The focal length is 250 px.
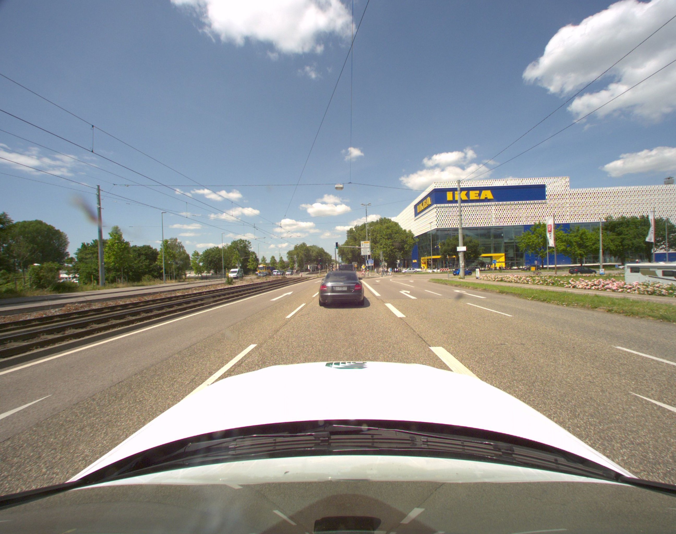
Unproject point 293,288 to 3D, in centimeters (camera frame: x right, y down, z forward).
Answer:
(-391, 181, 1991)

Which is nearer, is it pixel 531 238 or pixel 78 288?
pixel 78 288

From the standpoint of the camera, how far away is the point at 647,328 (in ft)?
19.5

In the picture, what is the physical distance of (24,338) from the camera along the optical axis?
6.65m

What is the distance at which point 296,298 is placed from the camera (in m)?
13.0

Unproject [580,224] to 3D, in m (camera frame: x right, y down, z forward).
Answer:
(72.04, -12.19, 76.52)

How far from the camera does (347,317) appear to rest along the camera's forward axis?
767cm

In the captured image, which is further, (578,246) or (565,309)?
(578,246)

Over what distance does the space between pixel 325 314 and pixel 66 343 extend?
6.44m

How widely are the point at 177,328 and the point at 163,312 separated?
3.78m

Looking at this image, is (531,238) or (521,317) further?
(531,238)

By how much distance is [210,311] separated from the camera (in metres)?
9.34

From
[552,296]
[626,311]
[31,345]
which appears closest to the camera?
[31,345]

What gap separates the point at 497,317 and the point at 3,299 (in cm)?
3347

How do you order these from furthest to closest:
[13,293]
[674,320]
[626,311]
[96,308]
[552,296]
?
[13,293] > [96,308] > [552,296] > [626,311] > [674,320]

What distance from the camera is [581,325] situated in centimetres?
629

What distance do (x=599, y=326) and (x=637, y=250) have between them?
100978 mm

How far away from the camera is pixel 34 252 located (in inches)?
887

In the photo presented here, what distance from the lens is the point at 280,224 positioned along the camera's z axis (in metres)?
30.2

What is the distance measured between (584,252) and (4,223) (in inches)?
4354

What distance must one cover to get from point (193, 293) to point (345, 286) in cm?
1618

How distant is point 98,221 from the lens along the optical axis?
30266 mm

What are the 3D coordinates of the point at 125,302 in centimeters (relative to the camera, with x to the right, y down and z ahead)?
(-1230, 207, 1430)
